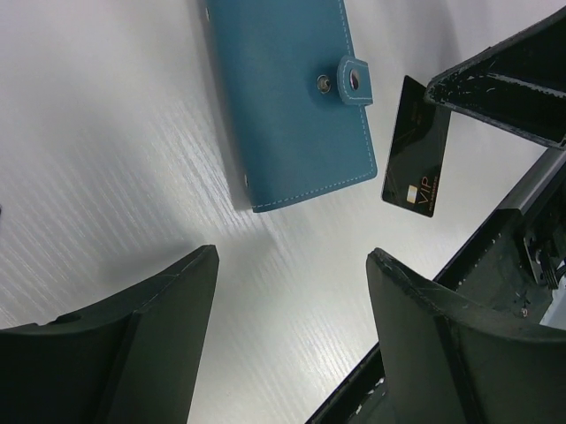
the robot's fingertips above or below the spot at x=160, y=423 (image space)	above
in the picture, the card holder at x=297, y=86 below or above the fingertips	above
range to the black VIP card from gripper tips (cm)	14.8
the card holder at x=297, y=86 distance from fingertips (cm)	7.9
